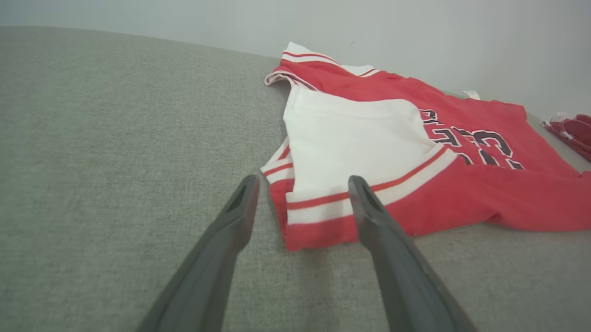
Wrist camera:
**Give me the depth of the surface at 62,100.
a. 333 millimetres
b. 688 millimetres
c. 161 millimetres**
c.

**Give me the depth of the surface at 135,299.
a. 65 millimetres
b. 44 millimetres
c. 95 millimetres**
c.

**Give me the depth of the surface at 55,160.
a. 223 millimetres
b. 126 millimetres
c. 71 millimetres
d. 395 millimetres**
b.

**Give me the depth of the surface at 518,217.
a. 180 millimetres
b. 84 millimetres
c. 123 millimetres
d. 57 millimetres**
a.

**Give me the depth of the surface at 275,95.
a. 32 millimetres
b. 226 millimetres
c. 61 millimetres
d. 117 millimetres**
b.

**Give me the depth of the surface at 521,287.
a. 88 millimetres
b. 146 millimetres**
b.

